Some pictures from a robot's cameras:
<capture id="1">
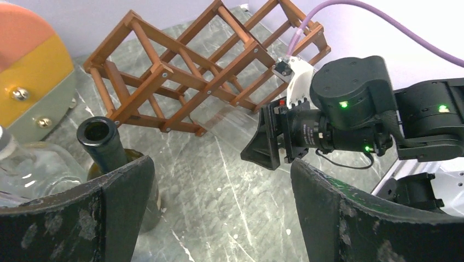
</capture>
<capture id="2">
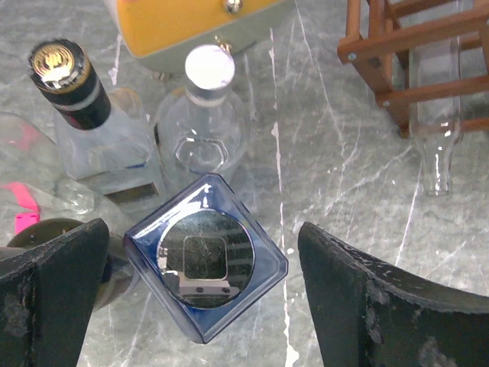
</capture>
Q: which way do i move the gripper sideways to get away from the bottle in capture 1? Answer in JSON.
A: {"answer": "right"}
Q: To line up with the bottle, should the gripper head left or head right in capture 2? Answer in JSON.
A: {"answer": "left"}
